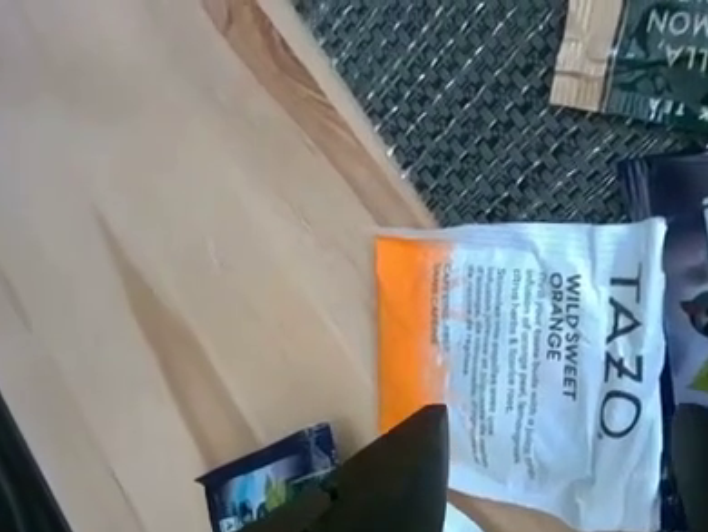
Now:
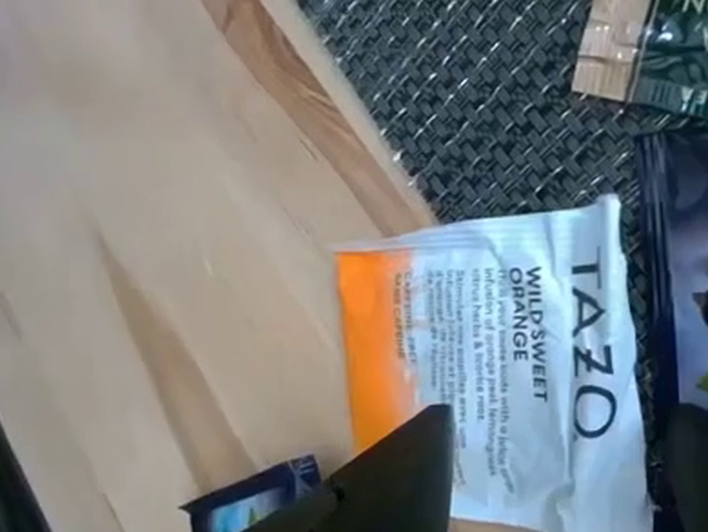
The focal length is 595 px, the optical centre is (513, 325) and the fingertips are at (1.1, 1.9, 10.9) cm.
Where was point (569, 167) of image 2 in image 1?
[546, 161]
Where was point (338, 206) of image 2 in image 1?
[337, 198]
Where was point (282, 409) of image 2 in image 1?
[290, 387]
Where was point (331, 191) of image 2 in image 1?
[330, 185]
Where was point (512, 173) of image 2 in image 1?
[496, 166]
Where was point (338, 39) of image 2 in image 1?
[333, 41]
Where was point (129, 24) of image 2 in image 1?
[133, 25]
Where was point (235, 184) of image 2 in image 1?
[238, 178]
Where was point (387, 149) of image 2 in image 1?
[381, 145]
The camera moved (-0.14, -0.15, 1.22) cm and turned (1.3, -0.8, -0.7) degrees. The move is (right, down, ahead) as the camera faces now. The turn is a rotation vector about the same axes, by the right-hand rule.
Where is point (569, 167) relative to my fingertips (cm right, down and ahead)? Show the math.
Match in image 1: (546, 161)
Lens distortion: small
With the camera's turn undone = (546, 161) rotated by (-1.3, 0.8, 0.7) degrees = (556, 176)
Disparity in x = 556 - 569 = -13 px
Pixels from centre = 556 - 513 = 43 px
Depth = (focal length · move right - pixels from centre · move ahead) / disparity = (595 · (-0.14) - 43 · 1.22) / (-13) = (-83.3 - 52.46) / (-13) = -135.76 / (-13) = 10.4 cm
Right of the camera = (x - centre x) · depth / focal length = (569 - 513) · 10.4 / 595 = 1.0 cm
Down from the camera = (y - centre y) · depth / focal length = (167 - 325) · 10.4 / 595 = -2.8 cm
Offset = (right, down, depth) - fingertips = (1.0, -2.8, 10.4) - (1.1, 1.9, 10.9) = (-0.1, -4.7, -0.5) cm
Would closing now pinch that exact spot? no
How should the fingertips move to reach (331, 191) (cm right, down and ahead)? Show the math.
Match in image 1: (330, 185)
Lens distortion: small, but the parallax is too slight for a reliable depth
Depth ≈ 14.6 cm
Right of the camera = (x - centre x) · depth / focal length = (331 - 513) · 14.6 / 595 = -4.5 cm
Down from the camera = (y - centre y) · depth / focal length = (191 - 325) · 14.6 / 595 = -3.3 cm
Offset = (right, down, depth) - fingertips = (-4.5, -3.3, 14.6) - (1.1, 1.9, 10.9) = (-5.6, -5.2, 3.7) cm
Would closing now pinch that exact spot? no
